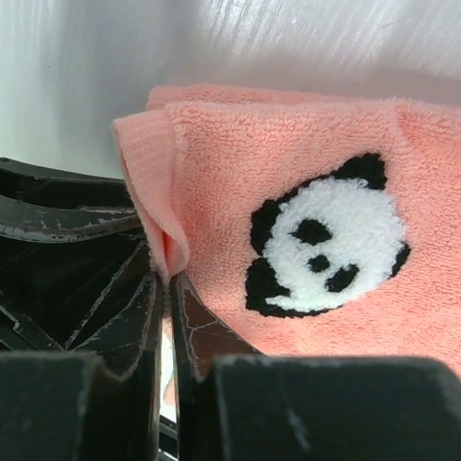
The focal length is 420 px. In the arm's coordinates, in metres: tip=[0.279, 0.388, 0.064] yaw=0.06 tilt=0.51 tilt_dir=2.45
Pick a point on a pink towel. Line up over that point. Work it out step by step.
Pink towel: at (363, 223)
Where the gripper would land: (186, 249)
Error right in the picture ≈ 0.062 m
Error up in the picture ≈ 0.019 m
Picture right, in the arm's axes = (cos(yaw), sin(yaw)) = (cos(0.06), sin(0.06)) = (0.998, 0.060)
Picture up, in the arm's axes = (-sin(yaw), cos(yaw)) = (-0.060, 0.998)
Move = error right · picture right + error up · picture up = 0.062 · (0.998, 0.060) + 0.019 · (-0.060, 0.998) = (0.061, 0.023) m
New position = tip + move = (0.279, 0.388) + (0.061, 0.023) = (0.340, 0.411) m
Distance to move = √(0.061² + 0.023²) = 0.065 m
Lined up already (within 0.02 m)? 0.065 ≥ 0.02, so no
